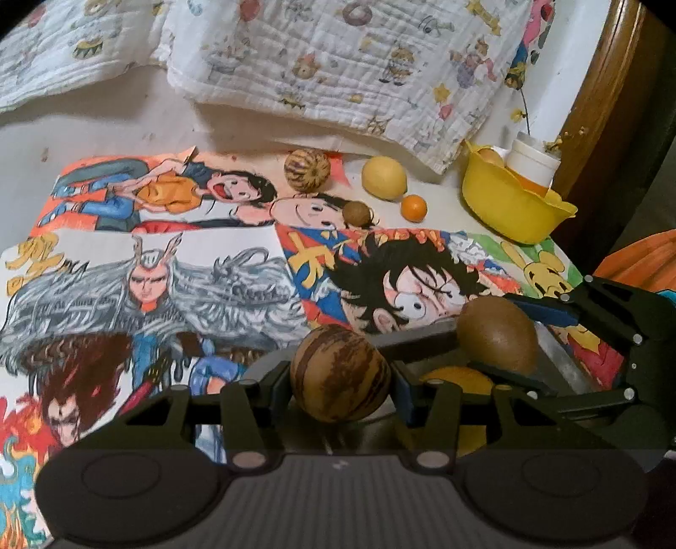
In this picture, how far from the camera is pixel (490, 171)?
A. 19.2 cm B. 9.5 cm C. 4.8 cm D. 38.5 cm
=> D
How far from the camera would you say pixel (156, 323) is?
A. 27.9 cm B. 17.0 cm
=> B
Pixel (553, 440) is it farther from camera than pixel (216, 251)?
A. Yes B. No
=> B
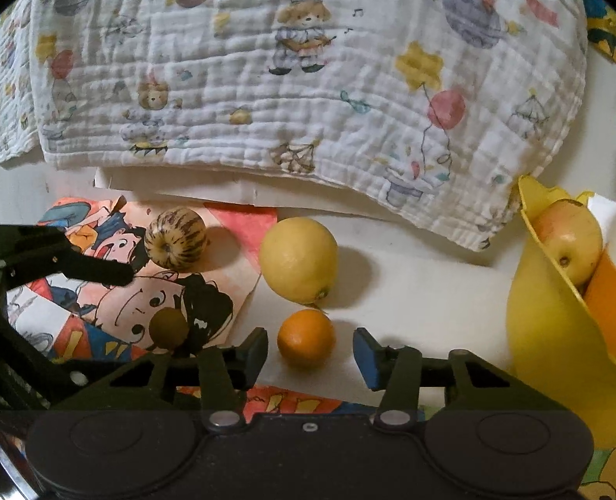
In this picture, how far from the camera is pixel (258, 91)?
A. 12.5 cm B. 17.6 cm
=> B
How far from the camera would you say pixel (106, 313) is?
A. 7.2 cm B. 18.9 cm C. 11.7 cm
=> B
